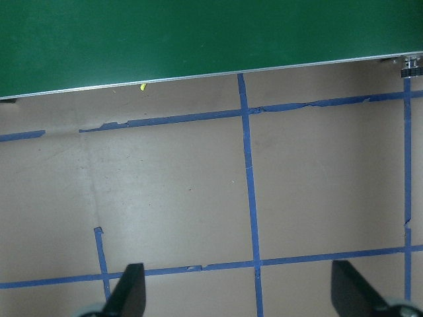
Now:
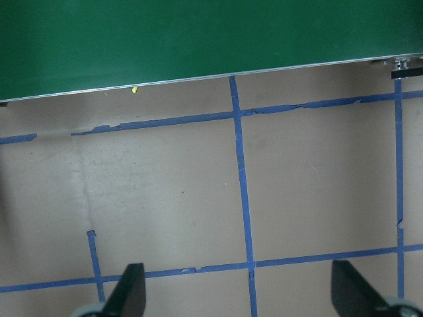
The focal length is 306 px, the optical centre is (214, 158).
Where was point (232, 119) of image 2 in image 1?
[240, 117]
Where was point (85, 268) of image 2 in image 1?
[92, 265]
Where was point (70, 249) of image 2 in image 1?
[76, 246]
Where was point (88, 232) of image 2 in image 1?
[95, 229]
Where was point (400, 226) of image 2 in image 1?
[407, 226]
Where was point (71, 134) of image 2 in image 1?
[79, 131]
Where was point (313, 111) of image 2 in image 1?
[321, 110]
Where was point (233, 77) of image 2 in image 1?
[241, 75]
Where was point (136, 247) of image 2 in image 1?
[142, 245]
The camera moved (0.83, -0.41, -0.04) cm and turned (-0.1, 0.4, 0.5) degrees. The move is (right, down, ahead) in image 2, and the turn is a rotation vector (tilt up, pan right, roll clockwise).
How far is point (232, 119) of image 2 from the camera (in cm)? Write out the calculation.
In image 1: (240, 117)
Lens distortion: small
Without the rotation = (240, 117) rotated by (0.1, -0.4, -0.5) degrees = (237, 116)
Parallax in x = 237 - 232 = 5 px, too small to triangulate
Depth by eye: about 45.7 cm
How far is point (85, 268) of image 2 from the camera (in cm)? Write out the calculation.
In image 1: (92, 265)
Lens distortion: small
Without the rotation = (92, 265) rotated by (0.1, -0.4, -0.5) degrees = (91, 266)
Parallax in x = 91 - 85 = 6 px, too small to triangulate
Depth by eye: about 49.3 cm
